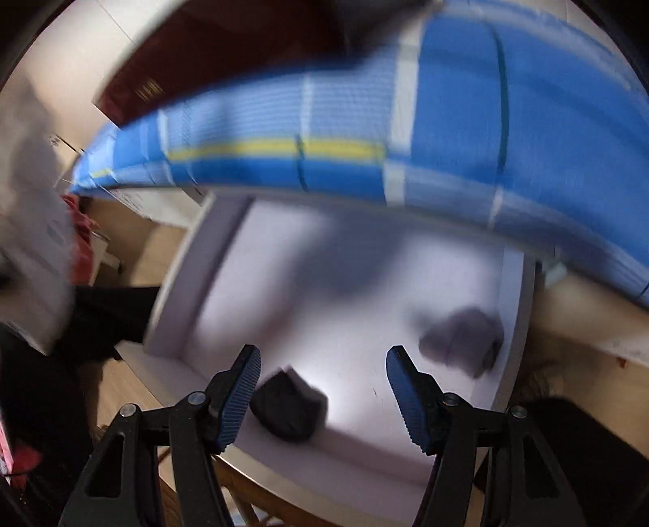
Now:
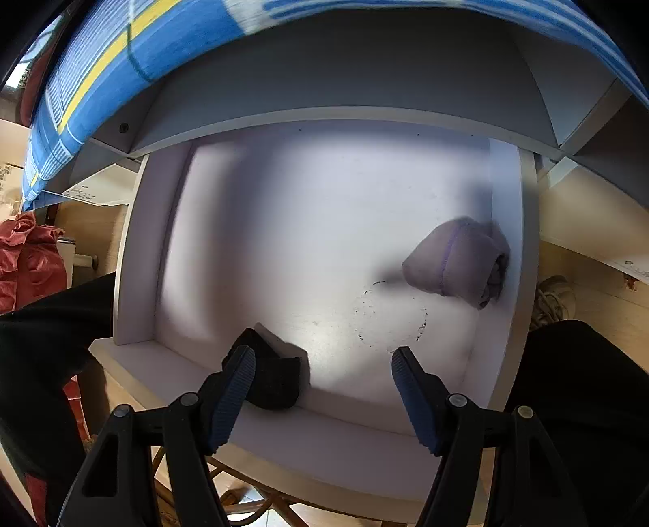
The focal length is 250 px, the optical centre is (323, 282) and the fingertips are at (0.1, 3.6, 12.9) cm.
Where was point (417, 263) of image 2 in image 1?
[431, 339]
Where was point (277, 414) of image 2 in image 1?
[291, 445]
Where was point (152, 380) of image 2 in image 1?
[178, 392]
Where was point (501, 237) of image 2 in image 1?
[499, 327]
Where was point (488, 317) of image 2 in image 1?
[480, 386]
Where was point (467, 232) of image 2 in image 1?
[473, 319]
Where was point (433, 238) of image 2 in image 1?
[446, 320]
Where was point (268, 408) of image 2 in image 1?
[283, 438]
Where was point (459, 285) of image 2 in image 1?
[461, 359]
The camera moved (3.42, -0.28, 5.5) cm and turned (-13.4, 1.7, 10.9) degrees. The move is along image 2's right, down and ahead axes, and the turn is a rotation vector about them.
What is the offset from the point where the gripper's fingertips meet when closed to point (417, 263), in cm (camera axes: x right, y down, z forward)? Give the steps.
Same point in image 1: (431, 339)
Lens distortion: small
Without the rotation = (431, 339) rotated by (13.4, -1.7, -10.9) degrees = (424, 260)
Shift in x = 424 - 417 = 7 px, too small to triangulate
Depth by eye: about 21.4 cm
Right of the camera: about 8.5 cm
Down from the camera: about -1.7 cm
From the fingertips = (right, down, depth) - fingertips = (8.5, -1.7, 21.4) - (0.1, 3.6, 12.9) = (8.4, -5.3, 8.5) cm
Between the fingers? no
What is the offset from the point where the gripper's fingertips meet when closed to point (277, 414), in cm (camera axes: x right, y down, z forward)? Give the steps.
Same point in image 1: (291, 445)
Lens distortion: too large to triangulate
Depth by eye: about 23.3 cm
Right of the camera: about -4.9 cm
Down from the camera: about 13.8 cm
From the fingertips = (right, down, depth) - fingertips = (-4.9, 13.8, 23.3) - (0.1, 3.6, 12.9) = (-5.0, 10.2, 10.4) cm
Between the fingers? no
